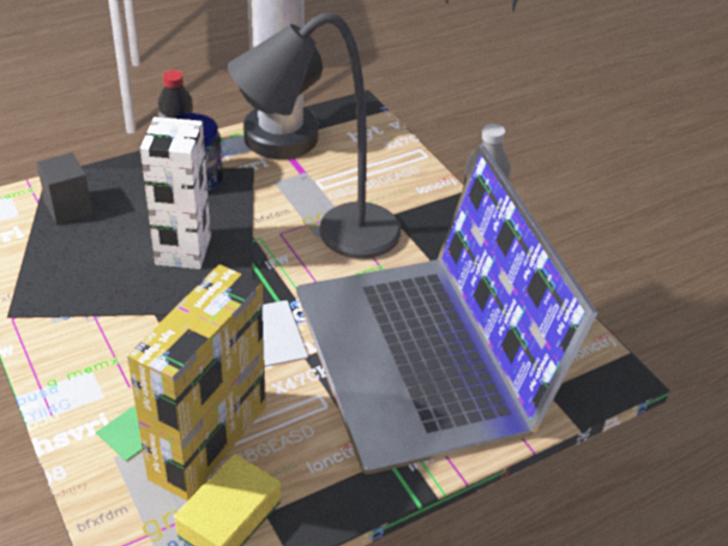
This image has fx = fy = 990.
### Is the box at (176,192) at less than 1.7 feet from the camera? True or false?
False

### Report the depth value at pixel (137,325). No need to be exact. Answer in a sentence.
The depth is 4 feet.

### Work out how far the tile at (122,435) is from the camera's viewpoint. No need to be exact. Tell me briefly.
Somewhere near 4 feet.

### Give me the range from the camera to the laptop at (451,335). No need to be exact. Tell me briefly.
4 feet, roughly.

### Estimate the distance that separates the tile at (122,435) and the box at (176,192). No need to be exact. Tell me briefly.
About 1 foot.

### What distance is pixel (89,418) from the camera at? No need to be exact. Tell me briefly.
Looks like 4 feet.

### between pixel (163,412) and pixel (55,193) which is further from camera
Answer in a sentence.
I think pixel (55,193).

